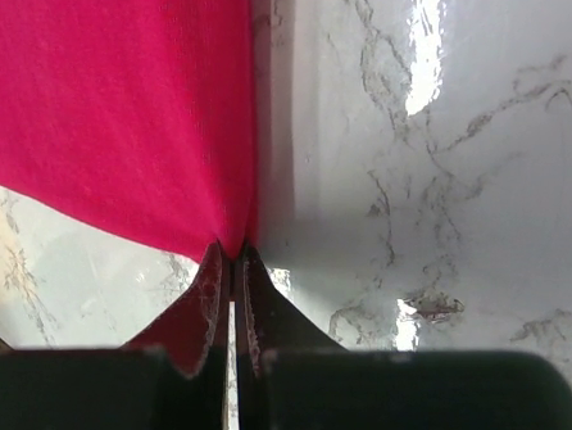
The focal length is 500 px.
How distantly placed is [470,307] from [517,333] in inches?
0.40

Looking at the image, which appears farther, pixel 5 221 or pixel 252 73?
pixel 5 221

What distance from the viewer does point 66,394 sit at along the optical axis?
32 millimetres

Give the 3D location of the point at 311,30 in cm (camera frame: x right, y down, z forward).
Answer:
(0.5, -3.9, 10.5)

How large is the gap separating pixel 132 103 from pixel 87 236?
0.105 metres

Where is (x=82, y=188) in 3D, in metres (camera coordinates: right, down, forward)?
(-0.071, -0.009, 0.169)

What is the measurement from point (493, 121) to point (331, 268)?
0.059 m

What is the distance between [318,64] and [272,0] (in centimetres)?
1.7

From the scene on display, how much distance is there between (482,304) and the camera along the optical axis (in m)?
0.113

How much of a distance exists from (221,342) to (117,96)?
0.285ft

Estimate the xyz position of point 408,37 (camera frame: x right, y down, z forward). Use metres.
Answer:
(0.023, -0.033, 0.094)

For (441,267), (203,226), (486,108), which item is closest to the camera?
(486,108)

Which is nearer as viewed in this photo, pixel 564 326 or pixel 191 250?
pixel 564 326

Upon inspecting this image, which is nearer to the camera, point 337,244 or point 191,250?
point 337,244

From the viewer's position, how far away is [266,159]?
131 mm

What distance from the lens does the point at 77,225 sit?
221 mm

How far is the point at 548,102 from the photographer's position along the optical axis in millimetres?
86

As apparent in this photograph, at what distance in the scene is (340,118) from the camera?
111 mm

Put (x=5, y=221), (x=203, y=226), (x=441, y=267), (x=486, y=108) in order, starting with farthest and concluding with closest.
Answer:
(x=5, y=221), (x=203, y=226), (x=441, y=267), (x=486, y=108)

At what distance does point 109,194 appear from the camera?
163 mm

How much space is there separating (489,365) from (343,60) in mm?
81

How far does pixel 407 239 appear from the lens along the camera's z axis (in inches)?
4.58

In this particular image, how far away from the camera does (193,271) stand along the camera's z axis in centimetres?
17.8
